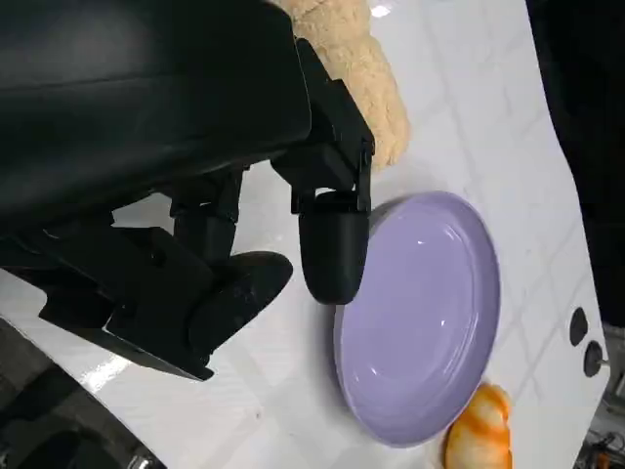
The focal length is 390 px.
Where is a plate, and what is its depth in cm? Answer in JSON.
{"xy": [420, 323], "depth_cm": 33.0}
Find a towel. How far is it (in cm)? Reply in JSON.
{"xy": [356, 68], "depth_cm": 19.7}
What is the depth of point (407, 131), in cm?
22.3
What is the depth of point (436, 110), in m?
0.332
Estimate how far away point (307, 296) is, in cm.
25.9
